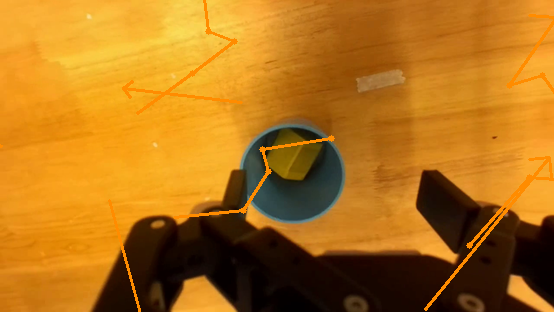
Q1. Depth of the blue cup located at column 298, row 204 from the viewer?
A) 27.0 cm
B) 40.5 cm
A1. A

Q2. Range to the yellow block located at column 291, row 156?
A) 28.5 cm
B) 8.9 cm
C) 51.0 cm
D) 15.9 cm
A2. A

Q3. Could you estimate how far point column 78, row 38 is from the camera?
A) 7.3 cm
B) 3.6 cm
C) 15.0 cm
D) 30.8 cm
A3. D

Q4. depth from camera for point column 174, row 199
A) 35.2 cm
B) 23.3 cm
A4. A

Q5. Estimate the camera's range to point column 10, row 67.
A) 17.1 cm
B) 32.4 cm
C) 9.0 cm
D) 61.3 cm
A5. B

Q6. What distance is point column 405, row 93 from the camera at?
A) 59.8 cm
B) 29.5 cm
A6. B

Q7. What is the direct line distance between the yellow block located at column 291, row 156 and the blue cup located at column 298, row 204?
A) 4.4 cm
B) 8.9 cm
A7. A

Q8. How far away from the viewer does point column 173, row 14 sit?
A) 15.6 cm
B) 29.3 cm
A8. B

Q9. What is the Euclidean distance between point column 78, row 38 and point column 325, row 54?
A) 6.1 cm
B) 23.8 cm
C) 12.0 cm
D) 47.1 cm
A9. B

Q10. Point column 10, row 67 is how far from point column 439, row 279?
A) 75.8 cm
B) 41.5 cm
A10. B

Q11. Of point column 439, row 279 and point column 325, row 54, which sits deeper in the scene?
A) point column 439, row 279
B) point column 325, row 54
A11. B

